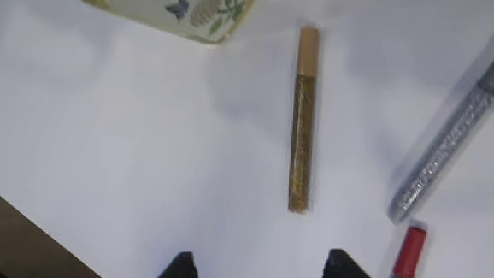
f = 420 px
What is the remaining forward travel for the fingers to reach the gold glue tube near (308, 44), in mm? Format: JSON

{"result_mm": 203}

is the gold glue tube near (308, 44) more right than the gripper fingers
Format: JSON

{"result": true}

